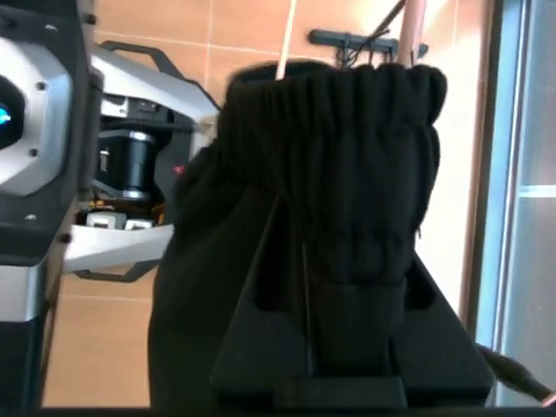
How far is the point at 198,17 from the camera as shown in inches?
45.75

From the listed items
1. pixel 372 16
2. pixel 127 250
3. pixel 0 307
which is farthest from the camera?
pixel 372 16

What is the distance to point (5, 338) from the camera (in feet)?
1.117

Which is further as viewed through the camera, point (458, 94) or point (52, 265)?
point (458, 94)

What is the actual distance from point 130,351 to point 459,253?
3.589 feet

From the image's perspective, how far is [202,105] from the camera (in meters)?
0.943

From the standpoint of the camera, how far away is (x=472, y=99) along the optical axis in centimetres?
119.5

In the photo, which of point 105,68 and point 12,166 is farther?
point 105,68

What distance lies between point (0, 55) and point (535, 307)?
4.564ft

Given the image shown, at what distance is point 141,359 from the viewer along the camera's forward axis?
45.80 inches

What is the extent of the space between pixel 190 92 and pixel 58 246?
0.661m

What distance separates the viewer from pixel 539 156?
1.114 meters

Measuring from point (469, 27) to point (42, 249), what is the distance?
1.354 meters

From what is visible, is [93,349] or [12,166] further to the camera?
[93,349]

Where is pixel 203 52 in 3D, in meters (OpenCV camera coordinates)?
(-0.233, -0.487, 1.165)

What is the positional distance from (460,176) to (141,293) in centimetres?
108.4

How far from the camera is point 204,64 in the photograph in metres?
1.166

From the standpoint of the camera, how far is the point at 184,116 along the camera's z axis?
3.187 feet

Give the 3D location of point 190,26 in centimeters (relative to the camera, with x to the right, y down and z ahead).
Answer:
(-27.2, -56.9, 116.2)

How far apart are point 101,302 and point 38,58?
3.177 feet

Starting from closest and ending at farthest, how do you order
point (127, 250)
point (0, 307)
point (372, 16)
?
point (0, 307), point (127, 250), point (372, 16)

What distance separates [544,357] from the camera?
1066 mm

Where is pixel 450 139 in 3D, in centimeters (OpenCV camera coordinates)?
(58.0, -23.4, 122.0)
